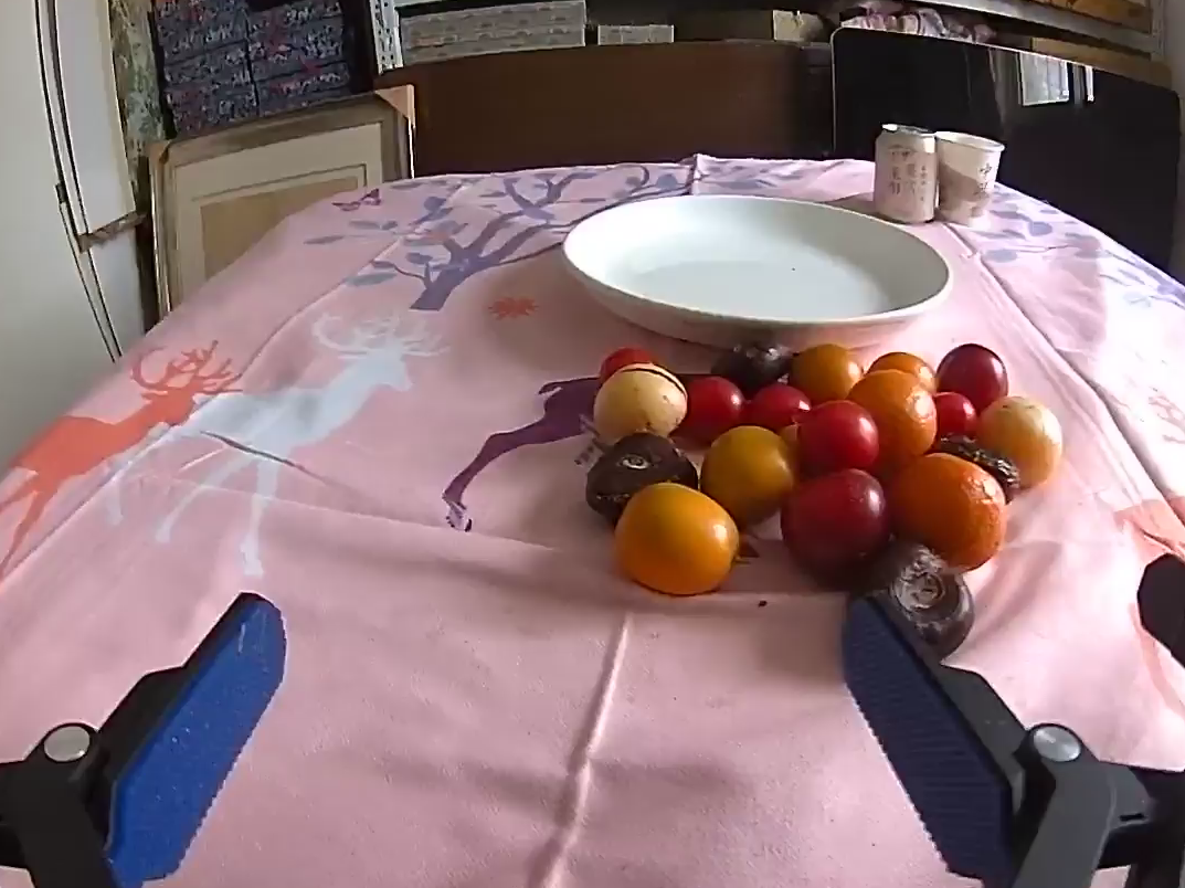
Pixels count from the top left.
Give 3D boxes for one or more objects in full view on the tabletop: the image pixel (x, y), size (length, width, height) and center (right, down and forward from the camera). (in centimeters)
1. orange fruit: [672, 539], [3.9, 2.4, 2.8], [2.9, 3.4, 22.2] cm

